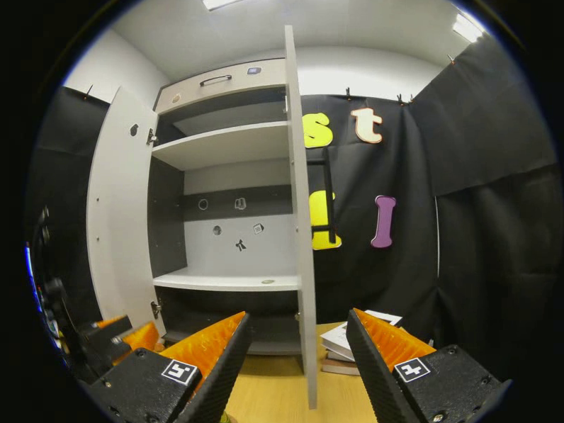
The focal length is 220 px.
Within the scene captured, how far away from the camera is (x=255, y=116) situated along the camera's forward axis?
67.0 centimetres

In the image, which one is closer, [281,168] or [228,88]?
[228,88]

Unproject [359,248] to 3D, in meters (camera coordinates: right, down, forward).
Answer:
(0.384, 0.200, 1.002)

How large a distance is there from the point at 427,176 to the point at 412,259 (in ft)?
1.816

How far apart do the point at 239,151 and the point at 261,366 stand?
756mm

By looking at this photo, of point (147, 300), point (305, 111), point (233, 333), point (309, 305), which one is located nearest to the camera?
point (233, 333)

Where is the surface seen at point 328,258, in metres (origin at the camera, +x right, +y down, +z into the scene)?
(0.224, 0.257, 1.000)

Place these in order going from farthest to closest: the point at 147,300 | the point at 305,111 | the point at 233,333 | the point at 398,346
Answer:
1. the point at 305,111
2. the point at 147,300
3. the point at 233,333
4. the point at 398,346

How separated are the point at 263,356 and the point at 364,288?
67.5cm

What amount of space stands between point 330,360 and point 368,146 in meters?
1.110

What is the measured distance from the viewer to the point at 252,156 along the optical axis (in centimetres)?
71.1

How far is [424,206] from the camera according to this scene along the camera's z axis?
3.242ft

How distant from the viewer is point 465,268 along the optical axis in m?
0.722

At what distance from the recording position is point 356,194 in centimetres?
102.6

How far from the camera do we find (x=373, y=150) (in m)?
1.036

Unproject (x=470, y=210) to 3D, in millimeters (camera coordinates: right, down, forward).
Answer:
(897, -54, 712)

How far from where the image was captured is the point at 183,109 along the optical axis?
0.553m

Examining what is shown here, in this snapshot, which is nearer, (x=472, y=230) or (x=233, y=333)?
(x=233, y=333)

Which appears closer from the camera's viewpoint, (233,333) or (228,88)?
(233,333)

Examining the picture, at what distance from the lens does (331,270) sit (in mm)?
995

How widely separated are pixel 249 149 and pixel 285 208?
26.3 cm

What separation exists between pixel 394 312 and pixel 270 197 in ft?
3.204

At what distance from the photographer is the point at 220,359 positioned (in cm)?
7.9
